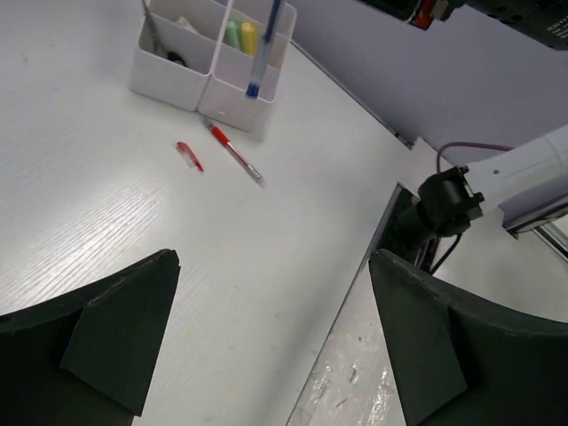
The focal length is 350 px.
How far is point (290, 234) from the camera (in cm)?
48.4
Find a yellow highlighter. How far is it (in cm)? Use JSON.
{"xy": [247, 28], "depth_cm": 47.6}
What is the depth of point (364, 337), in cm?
46.3
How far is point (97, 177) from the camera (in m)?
0.390
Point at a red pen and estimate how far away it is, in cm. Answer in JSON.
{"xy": [214, 129], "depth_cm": 50.0}
